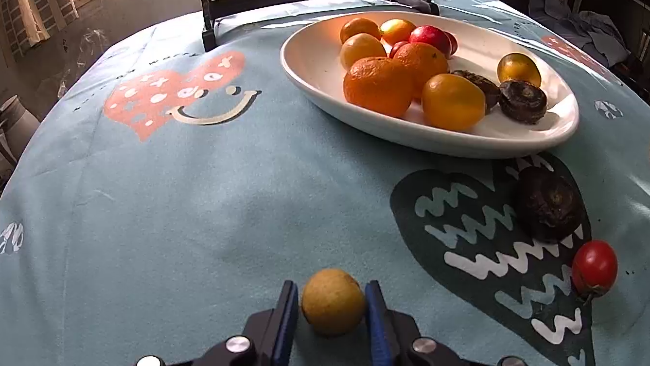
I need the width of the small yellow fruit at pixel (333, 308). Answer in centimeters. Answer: The small yellow fruit at pixel (333, 308): about 2.4 centimeters.
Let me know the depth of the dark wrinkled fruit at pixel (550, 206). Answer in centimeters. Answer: 13.1 centimeters from the camera.
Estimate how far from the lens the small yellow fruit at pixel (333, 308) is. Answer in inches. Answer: Maybe 4.2 inches.
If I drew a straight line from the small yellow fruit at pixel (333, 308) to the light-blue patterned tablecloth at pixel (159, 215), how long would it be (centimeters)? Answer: Roughly 11.6 centimeters.
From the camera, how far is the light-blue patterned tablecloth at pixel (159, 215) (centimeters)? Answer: The depth is 15.5 centimeters.
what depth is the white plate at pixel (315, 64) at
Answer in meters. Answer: Looks like 0.240 meters.
